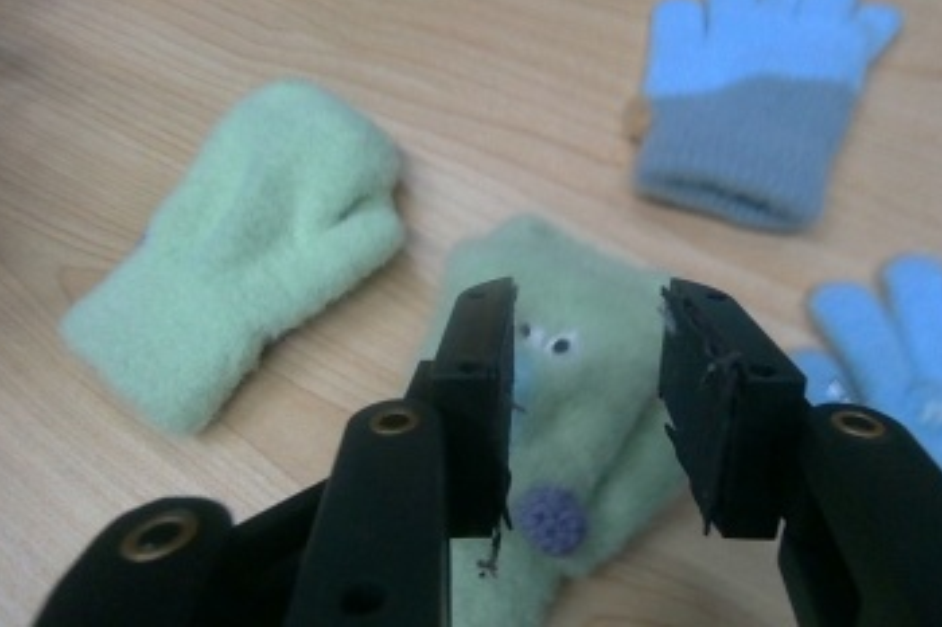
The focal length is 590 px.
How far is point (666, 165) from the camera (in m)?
0.178
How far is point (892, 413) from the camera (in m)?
0.149
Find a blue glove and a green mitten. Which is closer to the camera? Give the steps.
Blue glove: at (768, 47), depth ~ 21.0 cm
Green mitten: at (273, 230), depth ~ 17.4 cm
Depths: 17.4 < 21.0
Closer to the camera: green mitten
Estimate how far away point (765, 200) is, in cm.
17.4
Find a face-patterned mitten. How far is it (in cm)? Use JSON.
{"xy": [598, 474], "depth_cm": 12.5}
